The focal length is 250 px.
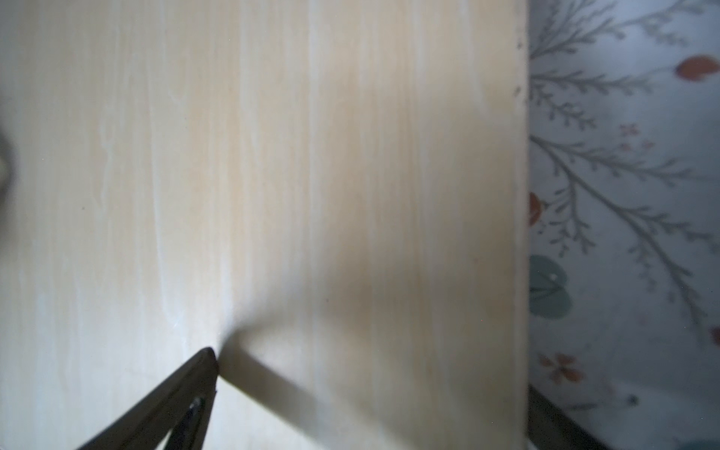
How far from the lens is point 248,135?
0.094m

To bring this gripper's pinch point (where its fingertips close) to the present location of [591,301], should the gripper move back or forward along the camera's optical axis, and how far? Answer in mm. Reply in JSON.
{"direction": "back", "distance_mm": 19}

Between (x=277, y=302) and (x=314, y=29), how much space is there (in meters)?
0.090

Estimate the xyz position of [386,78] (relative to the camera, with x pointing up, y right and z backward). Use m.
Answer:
(0.041, 0.012, -0.078)

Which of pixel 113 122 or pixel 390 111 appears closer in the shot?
pixel 390 111

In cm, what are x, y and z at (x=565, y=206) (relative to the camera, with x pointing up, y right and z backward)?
(0.4, 6.8, -7.9)

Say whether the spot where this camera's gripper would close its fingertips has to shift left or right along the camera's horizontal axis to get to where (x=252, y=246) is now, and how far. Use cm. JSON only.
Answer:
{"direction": "left", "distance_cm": 3.6}

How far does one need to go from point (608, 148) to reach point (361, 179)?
7.2cm

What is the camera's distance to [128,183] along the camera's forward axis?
11.2 centimetres

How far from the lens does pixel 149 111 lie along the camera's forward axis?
10.9cm

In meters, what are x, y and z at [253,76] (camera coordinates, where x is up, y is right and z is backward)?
(0.050, -0.035, -0.093)

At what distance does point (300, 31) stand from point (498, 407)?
0.417 feet

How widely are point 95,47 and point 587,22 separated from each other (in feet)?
0.647

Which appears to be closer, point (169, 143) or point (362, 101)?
point (362, 101)

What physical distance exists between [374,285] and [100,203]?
0.134 m

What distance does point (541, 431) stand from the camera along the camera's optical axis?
0.064 m

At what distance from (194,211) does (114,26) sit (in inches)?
3.68

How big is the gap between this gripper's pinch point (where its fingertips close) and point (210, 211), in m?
0.076

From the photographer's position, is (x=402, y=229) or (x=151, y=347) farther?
(x=151, y=347)

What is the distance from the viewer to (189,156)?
10.2 centimetres

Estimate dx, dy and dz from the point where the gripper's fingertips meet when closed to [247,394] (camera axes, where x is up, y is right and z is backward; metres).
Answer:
(-0.012, -0.040, -0.002)

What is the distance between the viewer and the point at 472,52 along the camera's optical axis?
75 millimetres

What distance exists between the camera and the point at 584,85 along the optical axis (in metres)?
0.075

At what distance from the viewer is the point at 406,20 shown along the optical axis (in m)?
0.076

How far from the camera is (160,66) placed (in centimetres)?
10.8
